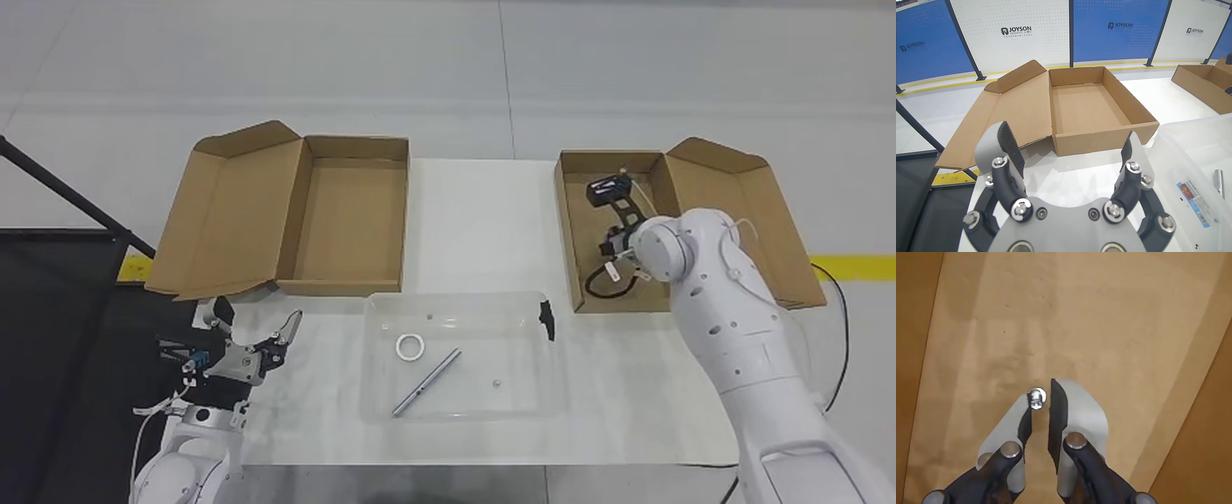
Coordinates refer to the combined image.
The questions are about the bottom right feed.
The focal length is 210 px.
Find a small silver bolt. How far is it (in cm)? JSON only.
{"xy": [1036, 398], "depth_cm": 14.2}
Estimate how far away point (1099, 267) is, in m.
0.130
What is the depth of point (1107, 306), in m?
0.137
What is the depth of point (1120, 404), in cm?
15.7
